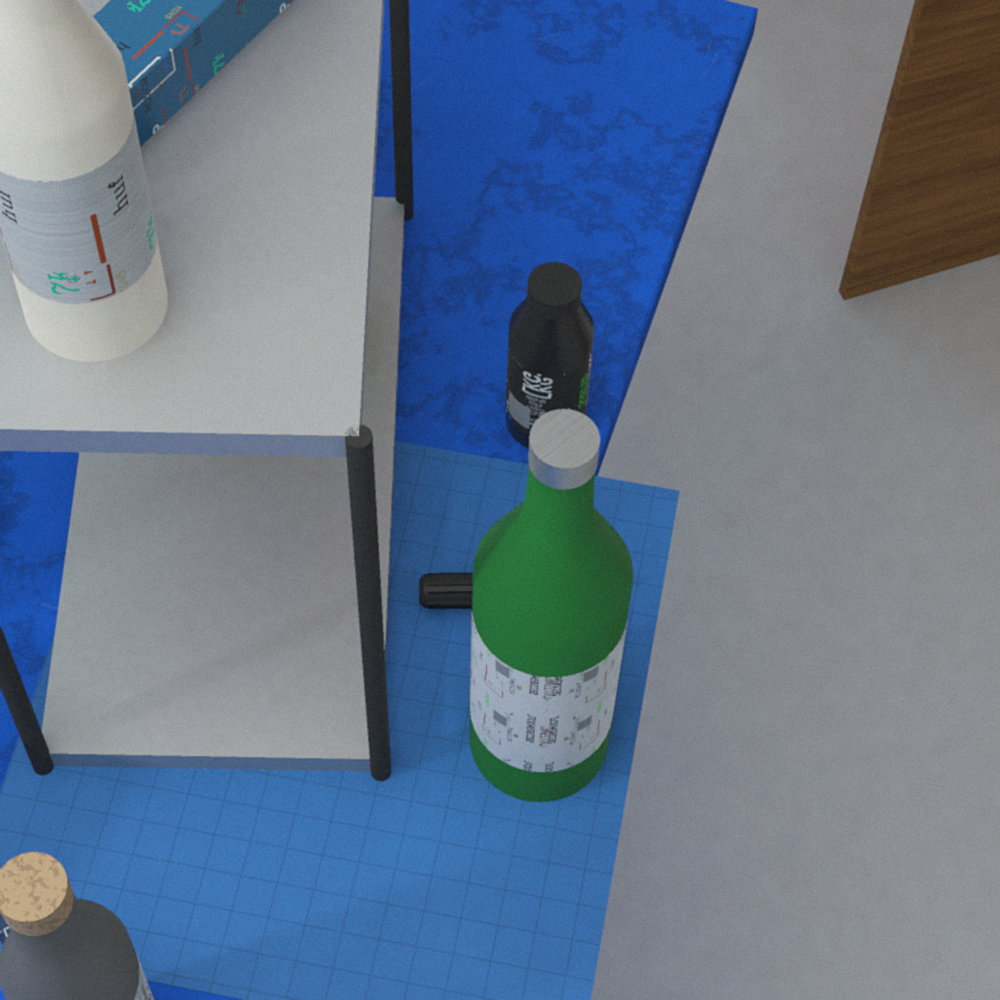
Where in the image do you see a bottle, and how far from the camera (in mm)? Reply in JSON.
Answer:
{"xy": [548, 623], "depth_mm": 964}

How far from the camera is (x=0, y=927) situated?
107.7 cm

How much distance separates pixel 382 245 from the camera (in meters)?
1.303

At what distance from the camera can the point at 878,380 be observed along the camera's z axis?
2244 millimetres

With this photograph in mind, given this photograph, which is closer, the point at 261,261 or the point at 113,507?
the point at 261,261

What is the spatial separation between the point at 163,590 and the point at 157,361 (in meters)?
0.326

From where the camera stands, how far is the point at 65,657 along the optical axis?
1.150m

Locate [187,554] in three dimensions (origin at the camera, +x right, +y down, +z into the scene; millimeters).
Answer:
(-177, 31, 1185)

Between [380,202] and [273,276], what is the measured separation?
1.437 feet

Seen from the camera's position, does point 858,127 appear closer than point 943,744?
No

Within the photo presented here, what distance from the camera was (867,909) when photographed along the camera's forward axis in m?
1.934

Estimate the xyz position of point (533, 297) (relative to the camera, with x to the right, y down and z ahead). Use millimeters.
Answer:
(18, -110, 1141)

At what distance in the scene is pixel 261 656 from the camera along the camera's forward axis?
1.153 m

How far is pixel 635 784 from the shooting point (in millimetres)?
1994

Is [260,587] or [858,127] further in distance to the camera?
[858,127]

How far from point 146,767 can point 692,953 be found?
0.898 m

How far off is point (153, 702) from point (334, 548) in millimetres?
136

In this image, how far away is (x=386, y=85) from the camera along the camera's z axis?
1.395 m
